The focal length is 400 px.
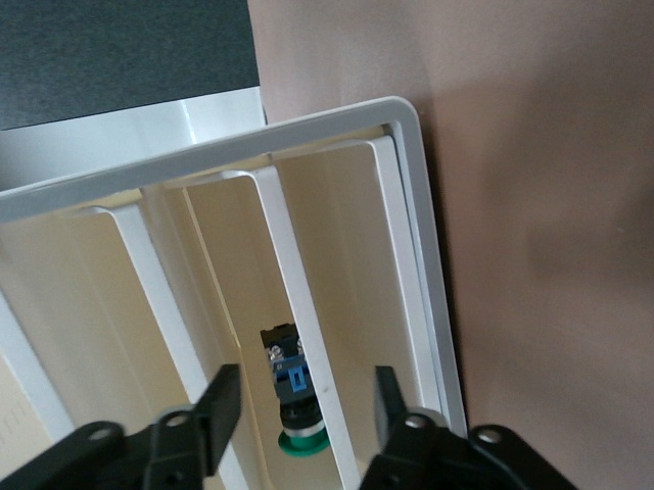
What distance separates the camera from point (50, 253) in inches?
8.31

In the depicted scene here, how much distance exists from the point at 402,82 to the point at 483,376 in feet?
0.59

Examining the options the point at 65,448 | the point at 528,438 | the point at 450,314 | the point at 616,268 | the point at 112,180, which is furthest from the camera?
the point at 450,314

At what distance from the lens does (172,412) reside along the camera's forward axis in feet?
0.38

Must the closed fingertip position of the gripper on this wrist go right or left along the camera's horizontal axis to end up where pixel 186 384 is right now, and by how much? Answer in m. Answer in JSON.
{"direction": "left", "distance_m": 0.066}

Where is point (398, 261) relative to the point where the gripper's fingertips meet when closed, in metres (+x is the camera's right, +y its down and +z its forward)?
(0.050, -0.055, 0.070)

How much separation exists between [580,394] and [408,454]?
114mm

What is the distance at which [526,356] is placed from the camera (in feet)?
0.63

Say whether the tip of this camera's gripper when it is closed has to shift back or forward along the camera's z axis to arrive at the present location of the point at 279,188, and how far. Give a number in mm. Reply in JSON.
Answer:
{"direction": "forward", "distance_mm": 31}

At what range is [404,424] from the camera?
115 millimetres

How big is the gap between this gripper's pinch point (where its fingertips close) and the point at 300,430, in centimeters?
9.8

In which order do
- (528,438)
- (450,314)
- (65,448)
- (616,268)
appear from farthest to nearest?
(450,314) → (528,438) → (616,268) → (65,448)

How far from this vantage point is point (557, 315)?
0.548ft

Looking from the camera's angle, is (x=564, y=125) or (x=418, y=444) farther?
(x=564, y=125)

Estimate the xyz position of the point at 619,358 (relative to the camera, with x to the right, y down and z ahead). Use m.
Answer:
(0.106, 0.040, 0.144)

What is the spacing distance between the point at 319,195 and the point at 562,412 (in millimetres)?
170

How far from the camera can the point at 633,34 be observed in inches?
4.38

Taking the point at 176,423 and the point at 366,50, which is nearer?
the point at 176,423

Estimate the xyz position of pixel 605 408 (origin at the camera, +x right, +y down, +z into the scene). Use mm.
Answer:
(110, 64, 156)

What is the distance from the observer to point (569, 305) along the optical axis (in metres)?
0.16

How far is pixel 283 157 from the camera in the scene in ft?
0.65

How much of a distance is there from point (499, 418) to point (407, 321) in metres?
0.08

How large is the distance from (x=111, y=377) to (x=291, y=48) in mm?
343

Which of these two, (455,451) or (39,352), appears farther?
(39,352)

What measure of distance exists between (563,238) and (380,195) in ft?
0.34

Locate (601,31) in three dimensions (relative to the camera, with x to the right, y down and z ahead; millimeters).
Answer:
(82, -66, 119)

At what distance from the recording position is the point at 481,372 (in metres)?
0.24
